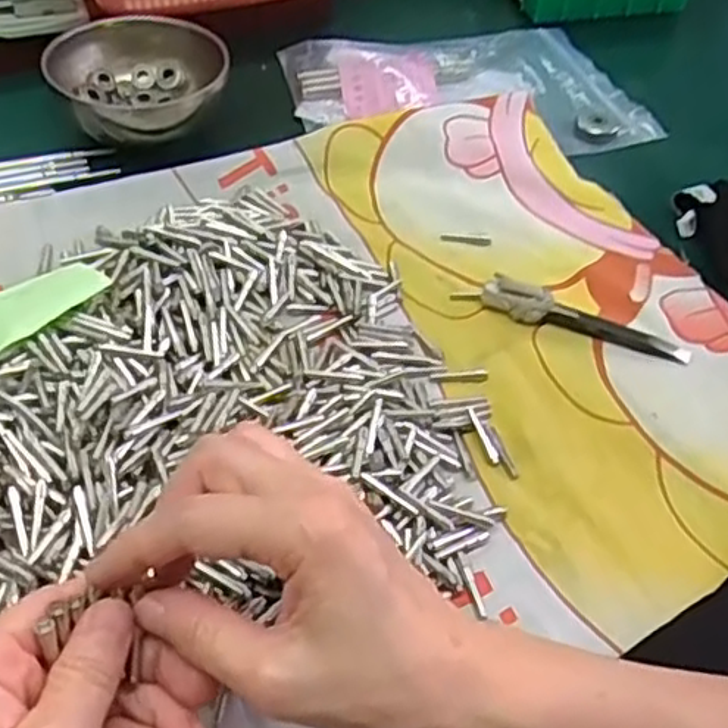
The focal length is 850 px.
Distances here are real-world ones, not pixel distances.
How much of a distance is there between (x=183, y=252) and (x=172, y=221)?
0.022 meters

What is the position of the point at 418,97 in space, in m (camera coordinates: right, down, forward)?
(0.036, -0.178, 0.579)

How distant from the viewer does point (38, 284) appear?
418 mm

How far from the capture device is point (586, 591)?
0.340 metres

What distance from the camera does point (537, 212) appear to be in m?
0.518

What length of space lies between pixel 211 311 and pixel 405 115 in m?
0.195

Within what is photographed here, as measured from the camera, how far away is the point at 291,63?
0.600 meters

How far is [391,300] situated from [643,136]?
0.809 ft

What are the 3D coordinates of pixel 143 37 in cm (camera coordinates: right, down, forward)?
(-13.7, -20.2, 53.6)

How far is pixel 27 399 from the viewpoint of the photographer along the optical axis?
36.6cm

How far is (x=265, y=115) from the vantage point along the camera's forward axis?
0.577 m

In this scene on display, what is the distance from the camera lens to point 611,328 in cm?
44.3

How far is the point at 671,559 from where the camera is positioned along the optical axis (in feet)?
1.160

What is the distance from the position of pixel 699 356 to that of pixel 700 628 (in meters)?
0.150

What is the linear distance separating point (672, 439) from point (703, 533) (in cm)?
5.1

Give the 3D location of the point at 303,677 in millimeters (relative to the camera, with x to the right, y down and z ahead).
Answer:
(-17, 87, 230)

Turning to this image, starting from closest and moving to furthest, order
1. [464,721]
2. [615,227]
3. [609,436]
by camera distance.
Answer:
[464,721]
[609,436]
[615,227]

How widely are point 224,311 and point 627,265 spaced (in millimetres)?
227

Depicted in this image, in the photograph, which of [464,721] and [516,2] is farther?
[516,2]

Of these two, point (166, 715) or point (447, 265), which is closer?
point (166, 715)

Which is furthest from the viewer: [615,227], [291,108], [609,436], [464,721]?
[291,108]

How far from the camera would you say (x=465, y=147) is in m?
0.533

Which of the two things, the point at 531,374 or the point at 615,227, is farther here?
the point at 615,227
